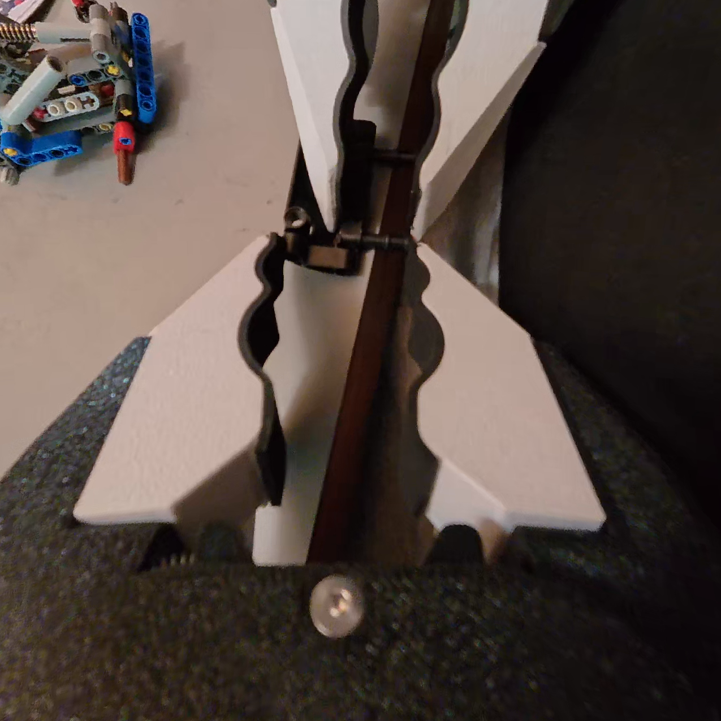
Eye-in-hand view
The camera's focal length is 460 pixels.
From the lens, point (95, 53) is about 16 cm away.
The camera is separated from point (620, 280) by 10 cm.
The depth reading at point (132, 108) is 18 cm.
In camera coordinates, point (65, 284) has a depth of 19 cm.
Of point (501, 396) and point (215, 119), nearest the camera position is point (501, 396).
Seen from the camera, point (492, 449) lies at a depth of 8 cm.
